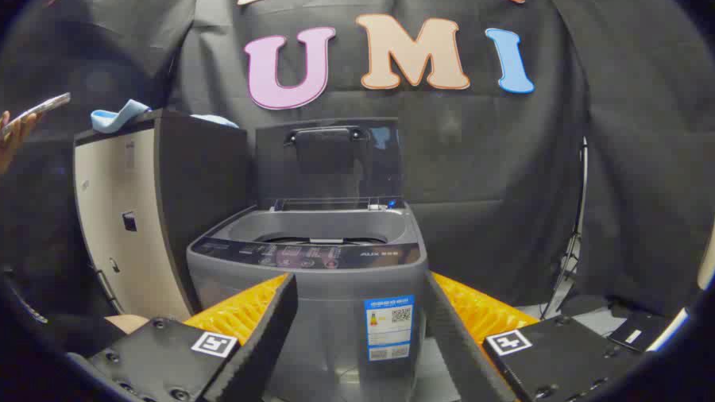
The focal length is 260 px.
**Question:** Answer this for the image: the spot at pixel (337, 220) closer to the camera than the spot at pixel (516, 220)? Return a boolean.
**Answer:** True

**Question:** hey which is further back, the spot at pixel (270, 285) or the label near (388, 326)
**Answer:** The label near (388, 326).

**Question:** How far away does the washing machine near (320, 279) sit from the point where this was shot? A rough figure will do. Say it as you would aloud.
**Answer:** Eleven inches.

